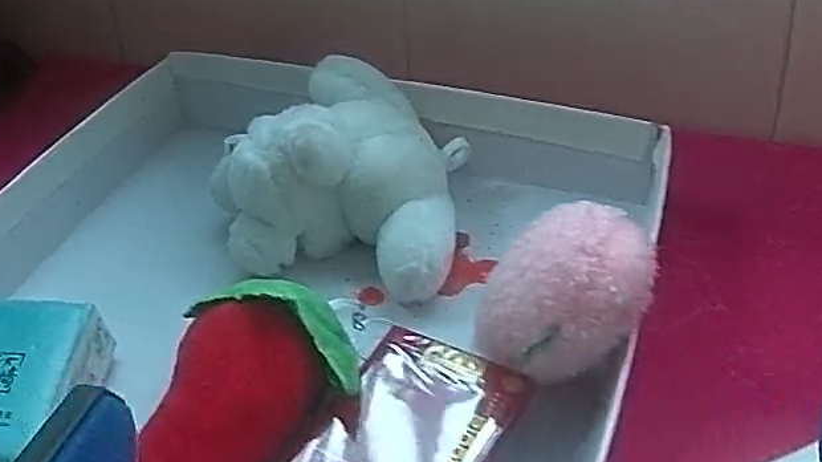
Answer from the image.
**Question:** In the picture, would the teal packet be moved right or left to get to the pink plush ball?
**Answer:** Right

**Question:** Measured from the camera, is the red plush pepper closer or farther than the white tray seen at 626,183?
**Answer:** Closer

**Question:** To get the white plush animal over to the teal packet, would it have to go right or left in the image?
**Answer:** Left

